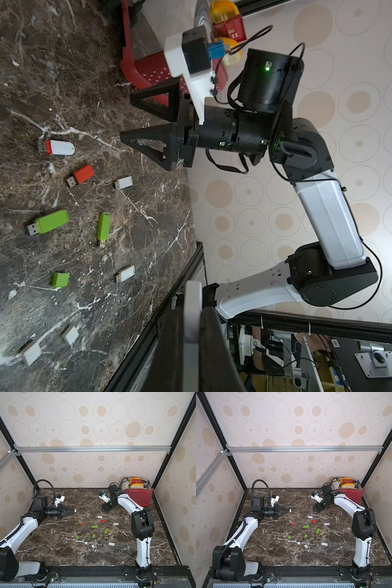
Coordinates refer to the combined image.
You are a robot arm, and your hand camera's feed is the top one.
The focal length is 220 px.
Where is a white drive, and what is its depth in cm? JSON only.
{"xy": [59, 147], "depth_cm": 30.4}
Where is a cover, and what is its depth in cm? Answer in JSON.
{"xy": [191, 318], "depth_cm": 8.8}
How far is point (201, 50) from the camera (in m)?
0.226
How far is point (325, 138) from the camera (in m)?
0.693
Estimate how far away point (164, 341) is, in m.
0.074
